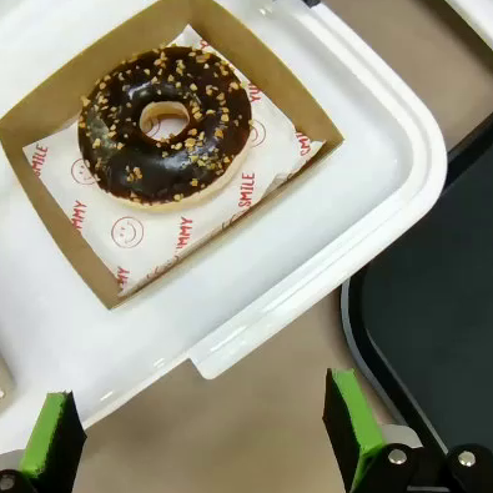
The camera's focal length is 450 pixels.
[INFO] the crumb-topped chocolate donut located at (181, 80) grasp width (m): 0.09
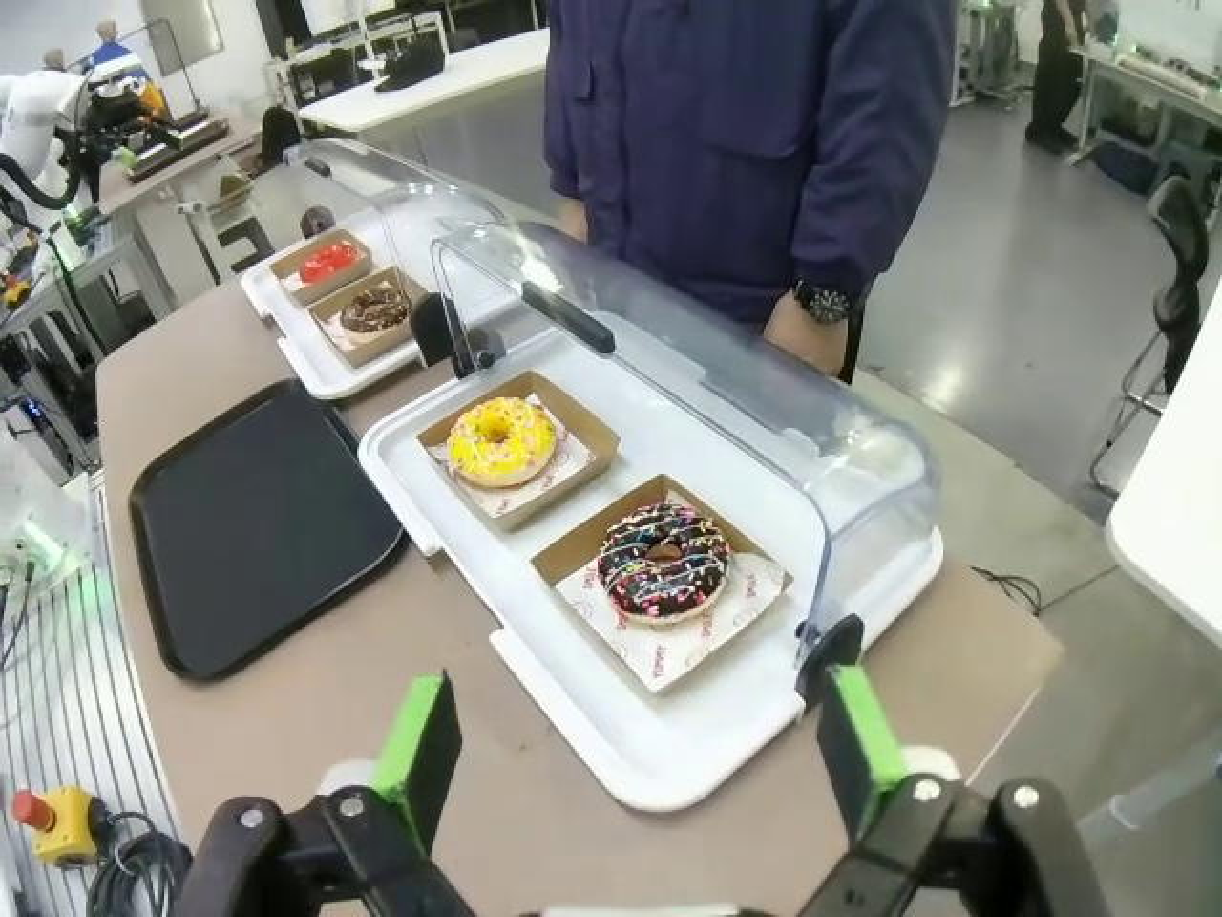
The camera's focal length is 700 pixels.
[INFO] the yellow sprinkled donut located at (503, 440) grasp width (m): 0.09
